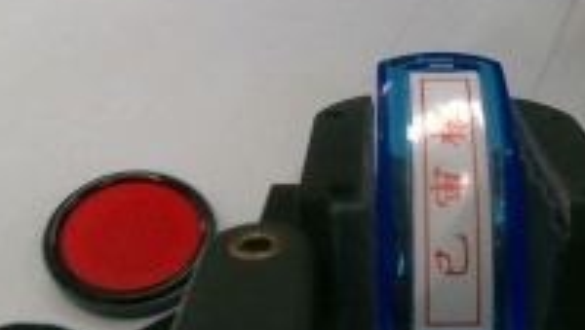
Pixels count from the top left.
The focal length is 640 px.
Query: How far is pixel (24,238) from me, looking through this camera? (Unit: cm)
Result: 28.9 cm.
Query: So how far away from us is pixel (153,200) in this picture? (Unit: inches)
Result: 11.5 in.
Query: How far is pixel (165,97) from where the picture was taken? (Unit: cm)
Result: 35.0 cm.
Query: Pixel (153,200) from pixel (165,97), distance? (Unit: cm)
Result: 7.7 cm.
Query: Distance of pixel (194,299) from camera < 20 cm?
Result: Yes.
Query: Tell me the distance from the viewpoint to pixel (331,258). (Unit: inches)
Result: 3.5 in.
